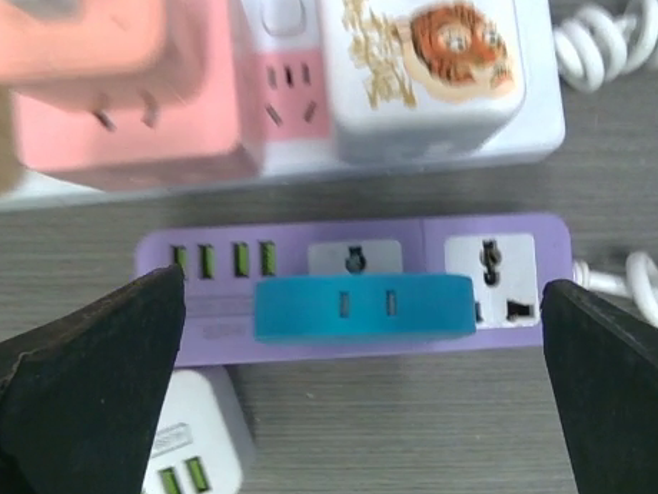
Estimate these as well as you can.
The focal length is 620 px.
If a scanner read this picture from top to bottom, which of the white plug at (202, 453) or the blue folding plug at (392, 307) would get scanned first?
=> the blue folding plug
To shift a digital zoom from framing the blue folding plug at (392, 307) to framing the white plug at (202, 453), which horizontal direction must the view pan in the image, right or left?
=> left
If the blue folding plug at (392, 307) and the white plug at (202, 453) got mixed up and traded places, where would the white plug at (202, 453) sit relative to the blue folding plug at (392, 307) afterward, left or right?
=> right
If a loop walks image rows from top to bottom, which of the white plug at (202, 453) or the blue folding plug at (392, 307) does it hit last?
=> the white plug
